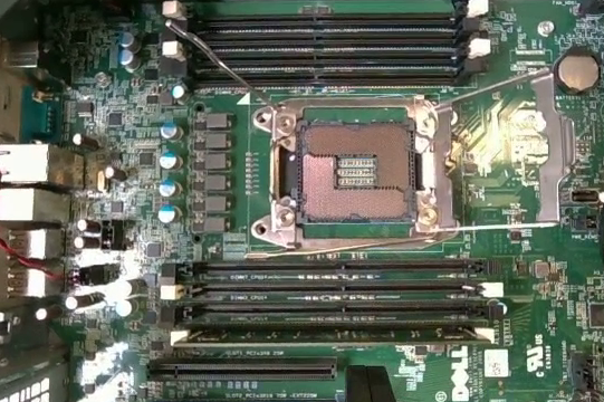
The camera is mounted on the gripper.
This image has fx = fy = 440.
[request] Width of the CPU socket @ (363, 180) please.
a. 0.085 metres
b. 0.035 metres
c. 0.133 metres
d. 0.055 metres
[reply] a. 0.085 metres
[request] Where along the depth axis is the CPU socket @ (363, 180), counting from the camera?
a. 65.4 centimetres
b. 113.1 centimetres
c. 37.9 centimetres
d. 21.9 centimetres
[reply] d. 21.9 centimetres
